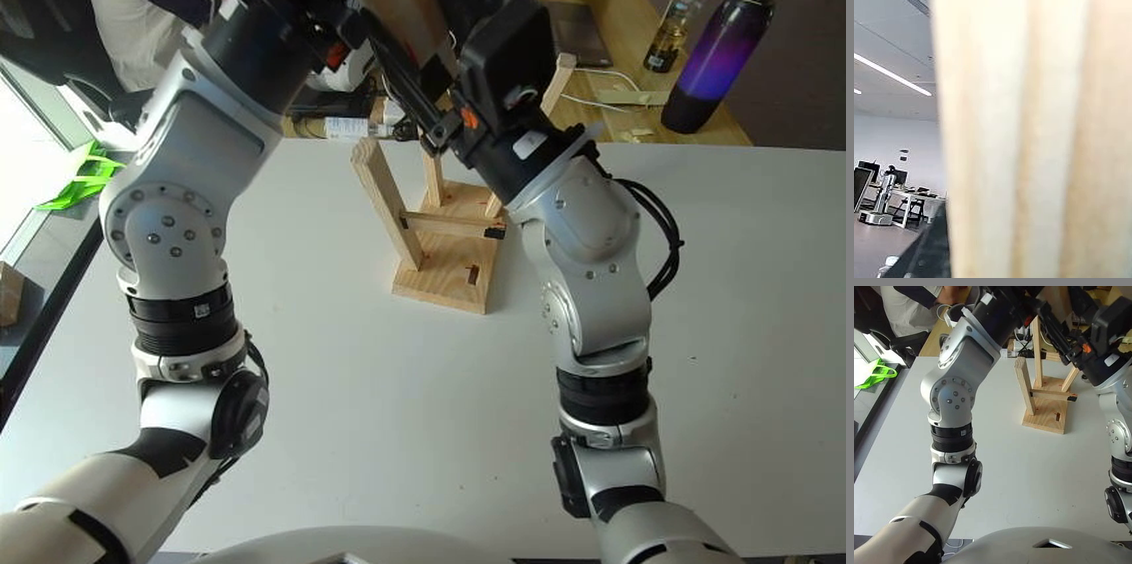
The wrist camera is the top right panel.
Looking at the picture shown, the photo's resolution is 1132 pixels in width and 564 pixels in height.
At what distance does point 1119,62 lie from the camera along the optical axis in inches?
1.68

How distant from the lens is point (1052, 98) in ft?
0.146

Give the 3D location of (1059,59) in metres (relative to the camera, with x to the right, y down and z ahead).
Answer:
(0.009, -0.011, 0.044)

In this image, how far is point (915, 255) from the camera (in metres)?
0.065

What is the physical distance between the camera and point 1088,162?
44mm

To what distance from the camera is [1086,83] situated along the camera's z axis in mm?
44

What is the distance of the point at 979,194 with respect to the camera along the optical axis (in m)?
0.048

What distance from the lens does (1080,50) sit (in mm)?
43

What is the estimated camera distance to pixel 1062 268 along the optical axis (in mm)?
47

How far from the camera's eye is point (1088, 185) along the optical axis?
45mm

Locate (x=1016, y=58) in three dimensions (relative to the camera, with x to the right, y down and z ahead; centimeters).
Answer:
(0.3, -1.1, 4.4)

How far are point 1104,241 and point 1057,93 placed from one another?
24 millimetres

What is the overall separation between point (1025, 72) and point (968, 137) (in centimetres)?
1.2

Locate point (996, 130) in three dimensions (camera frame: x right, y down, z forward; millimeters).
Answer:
(1, -1, 46)
